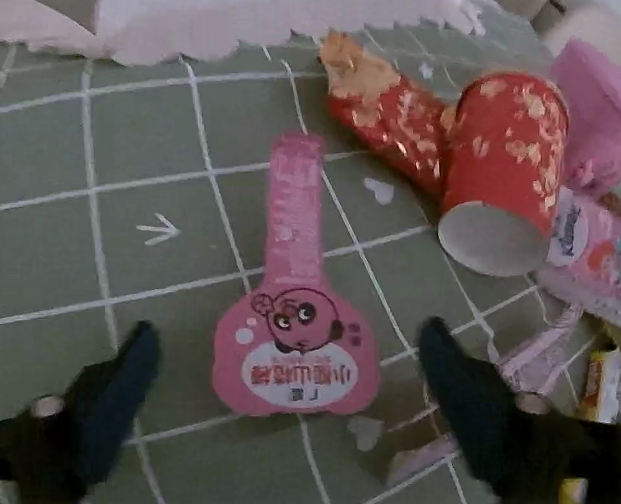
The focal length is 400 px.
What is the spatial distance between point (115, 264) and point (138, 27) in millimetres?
140

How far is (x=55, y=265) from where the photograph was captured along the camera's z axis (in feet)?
0.398

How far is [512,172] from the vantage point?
0.144m

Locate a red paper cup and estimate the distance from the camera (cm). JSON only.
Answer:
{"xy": [507, 176], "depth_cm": 14.4}

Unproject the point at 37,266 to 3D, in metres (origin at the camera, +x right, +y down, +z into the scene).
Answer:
(-0.098, 0.007, 0.119)

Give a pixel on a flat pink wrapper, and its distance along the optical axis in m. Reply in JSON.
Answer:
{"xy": [291, 324], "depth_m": 0.109}

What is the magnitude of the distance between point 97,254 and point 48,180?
4.2 cm

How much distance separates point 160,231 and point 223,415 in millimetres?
71

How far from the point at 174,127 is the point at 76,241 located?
70mm

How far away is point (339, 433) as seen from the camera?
12.8 centimetres

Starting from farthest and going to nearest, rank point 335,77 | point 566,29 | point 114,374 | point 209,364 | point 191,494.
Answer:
point 566,29 > point 335,77 > point 209,364 > point 191,494 > point 114,374

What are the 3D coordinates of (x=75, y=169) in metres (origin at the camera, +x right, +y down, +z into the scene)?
(-0.097, -0.033, 0.140)

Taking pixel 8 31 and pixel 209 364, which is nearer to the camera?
pixel 209 364

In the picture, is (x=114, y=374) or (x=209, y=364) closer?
(x=114, y=374)

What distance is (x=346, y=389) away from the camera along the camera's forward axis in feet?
0.353

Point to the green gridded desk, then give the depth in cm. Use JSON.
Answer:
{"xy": [33, 202], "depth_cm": 12.8}

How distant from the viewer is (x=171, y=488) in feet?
0.335

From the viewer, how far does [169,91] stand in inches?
6.84

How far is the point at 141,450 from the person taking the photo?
0.105 meters

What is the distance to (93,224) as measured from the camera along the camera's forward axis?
5.26 inches
